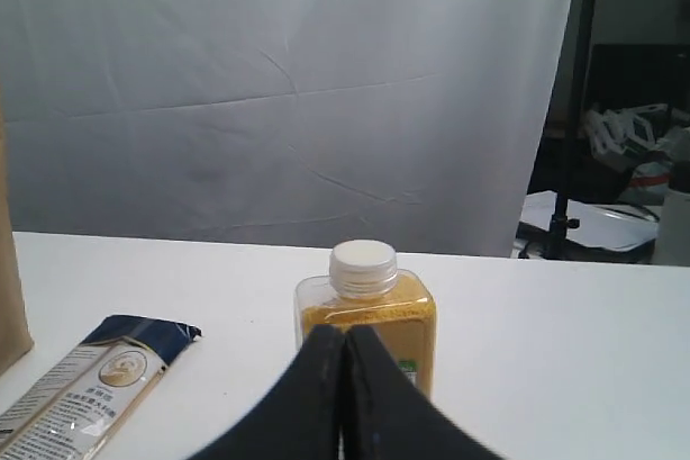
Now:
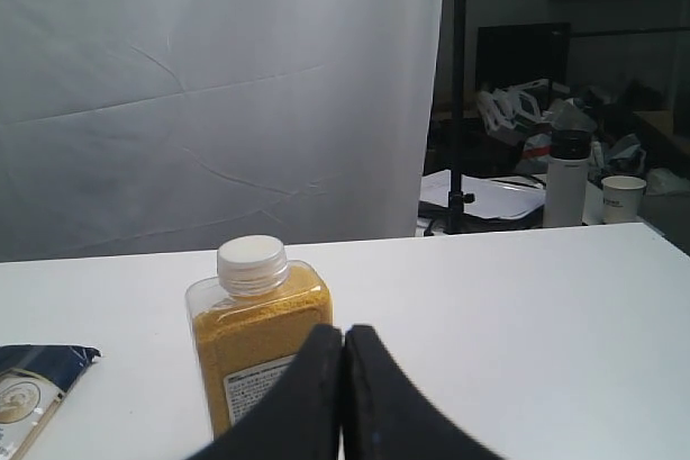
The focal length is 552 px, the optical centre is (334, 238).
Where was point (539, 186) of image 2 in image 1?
[651, 218]
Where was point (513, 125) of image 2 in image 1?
[622, 150]
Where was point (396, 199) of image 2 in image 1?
[493, 216]
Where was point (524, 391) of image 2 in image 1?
[627, 436]
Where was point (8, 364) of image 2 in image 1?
[121, 332]
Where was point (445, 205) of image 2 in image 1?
[546, 228]
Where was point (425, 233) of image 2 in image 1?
[520, 255]
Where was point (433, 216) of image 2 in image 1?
[530, 238]
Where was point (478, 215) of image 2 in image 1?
[580, 242]
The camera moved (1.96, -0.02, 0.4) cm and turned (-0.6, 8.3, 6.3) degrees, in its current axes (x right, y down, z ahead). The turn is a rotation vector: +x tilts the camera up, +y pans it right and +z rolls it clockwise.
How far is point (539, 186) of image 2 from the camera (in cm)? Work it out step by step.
In image 1: (651, 218)
Lens distortion: small
Corrected for the turn = (651, 218) rotated by (0.6, -8.3, -6.3) degrees = (548, 186)
Shift in x = 548 - 539 = 9 px, too small to triangulate
Estimated depth ≈ 127.0 cm
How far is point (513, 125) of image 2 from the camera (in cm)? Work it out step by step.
In image 1: (622, 150)
Lens distortion: small
Corrected for the turn = (622, 150) rotated by (0.6, -8.3, -6.3) degrees = (517, 124)
Shift in x = 517 - 513 = 4 px, too small to triangulate
Estimated depth ≈ 346.8 cm
